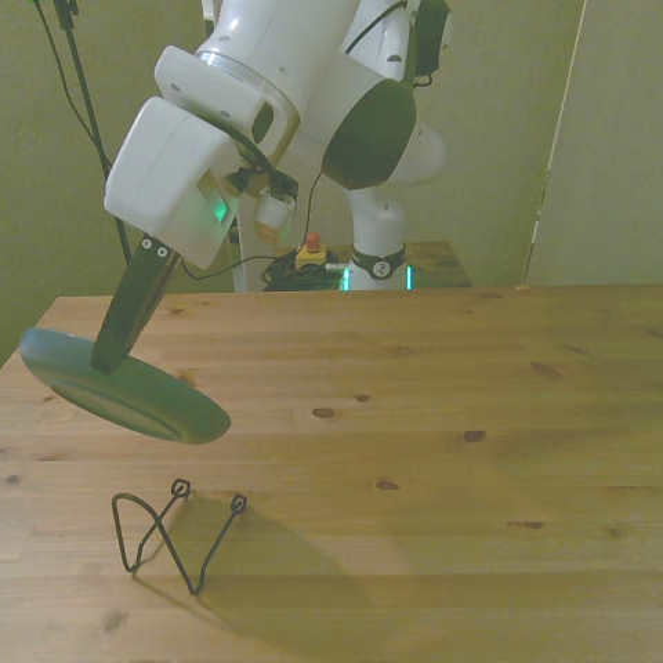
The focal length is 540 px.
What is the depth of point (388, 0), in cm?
56.0
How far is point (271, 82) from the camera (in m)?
0.35
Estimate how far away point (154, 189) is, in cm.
28.8
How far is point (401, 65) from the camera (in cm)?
50.9
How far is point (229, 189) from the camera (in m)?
0.41
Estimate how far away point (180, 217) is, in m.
0.32
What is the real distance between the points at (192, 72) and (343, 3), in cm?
13.6
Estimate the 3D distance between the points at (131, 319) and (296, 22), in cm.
22.7
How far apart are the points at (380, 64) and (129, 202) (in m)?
0.35
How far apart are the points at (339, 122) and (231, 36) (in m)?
0.12
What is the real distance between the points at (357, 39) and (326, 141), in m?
0.21
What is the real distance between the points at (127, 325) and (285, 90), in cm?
19.4
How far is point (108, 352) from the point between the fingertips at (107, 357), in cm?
0.9
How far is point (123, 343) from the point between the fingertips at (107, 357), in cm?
2.1
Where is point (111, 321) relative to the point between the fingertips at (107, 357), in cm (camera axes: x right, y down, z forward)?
0.7, -2.6, -1.2
